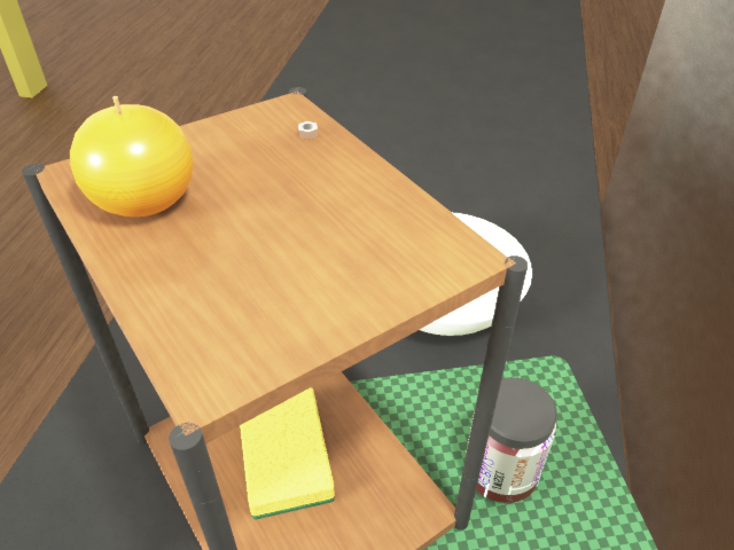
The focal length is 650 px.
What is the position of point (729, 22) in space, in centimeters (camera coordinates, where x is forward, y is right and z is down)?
(131.6, 75.4, -52.5)

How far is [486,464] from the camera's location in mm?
560

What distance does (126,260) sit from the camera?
0.367m

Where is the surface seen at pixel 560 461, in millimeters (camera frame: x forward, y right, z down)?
(625, 189, 182)

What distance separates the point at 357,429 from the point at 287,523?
0.370ft

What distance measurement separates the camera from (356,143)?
0.458 meters

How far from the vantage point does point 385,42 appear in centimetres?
133.4

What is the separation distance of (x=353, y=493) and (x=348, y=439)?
5.7 centimetres

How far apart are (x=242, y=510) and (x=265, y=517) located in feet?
0.074

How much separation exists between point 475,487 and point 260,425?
208 mm

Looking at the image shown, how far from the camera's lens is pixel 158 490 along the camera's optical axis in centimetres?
60.6

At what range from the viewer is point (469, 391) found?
0.687 m

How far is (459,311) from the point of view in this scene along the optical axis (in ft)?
2.521

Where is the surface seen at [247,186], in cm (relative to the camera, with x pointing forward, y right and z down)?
(41.9, -7.7, -5.7)

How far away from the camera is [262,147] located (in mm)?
454

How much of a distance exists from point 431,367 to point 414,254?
362 millimetres

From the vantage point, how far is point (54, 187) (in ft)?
1.369

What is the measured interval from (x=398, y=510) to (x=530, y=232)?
455 millimetres
